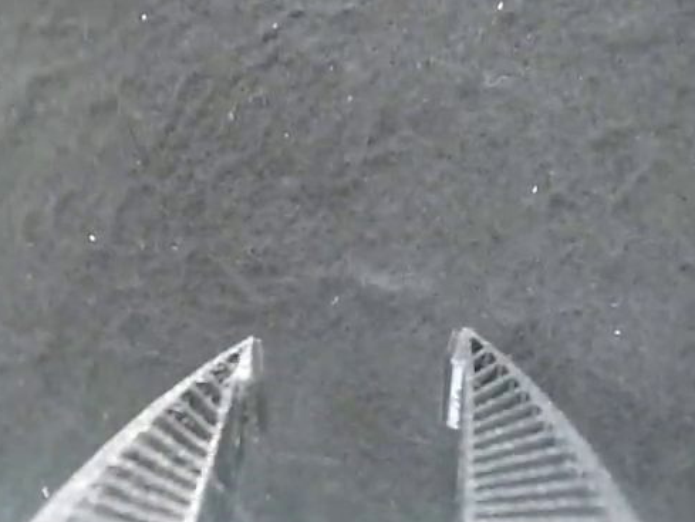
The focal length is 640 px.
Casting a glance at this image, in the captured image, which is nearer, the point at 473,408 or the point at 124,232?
the point at 473,408

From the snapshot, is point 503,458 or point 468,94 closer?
point 503,458

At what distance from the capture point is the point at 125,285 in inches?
5.93

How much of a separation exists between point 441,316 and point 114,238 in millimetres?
79

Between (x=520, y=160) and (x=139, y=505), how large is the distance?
4.37 inches

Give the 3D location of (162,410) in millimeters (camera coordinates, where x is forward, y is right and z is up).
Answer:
(106, -31, -25)

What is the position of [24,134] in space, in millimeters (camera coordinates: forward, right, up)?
(157, -79, 31)

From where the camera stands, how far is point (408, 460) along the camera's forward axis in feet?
0.468

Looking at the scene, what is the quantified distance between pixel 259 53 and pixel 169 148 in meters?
0.032

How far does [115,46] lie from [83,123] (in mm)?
21

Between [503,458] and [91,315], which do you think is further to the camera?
[91,315]

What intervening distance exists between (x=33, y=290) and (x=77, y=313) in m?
0.012

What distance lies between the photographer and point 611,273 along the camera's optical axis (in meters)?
0.149

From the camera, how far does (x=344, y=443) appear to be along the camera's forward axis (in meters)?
0.143

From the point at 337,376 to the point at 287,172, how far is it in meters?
0.049

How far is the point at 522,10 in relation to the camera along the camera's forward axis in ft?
0.523

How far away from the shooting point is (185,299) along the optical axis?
150 millimetres

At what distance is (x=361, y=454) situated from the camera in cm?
14.3

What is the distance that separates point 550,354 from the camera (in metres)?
0.146

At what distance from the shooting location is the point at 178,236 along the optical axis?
152 millimetres

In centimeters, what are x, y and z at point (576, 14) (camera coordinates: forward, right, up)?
(15.9, 5.5, 5.9)
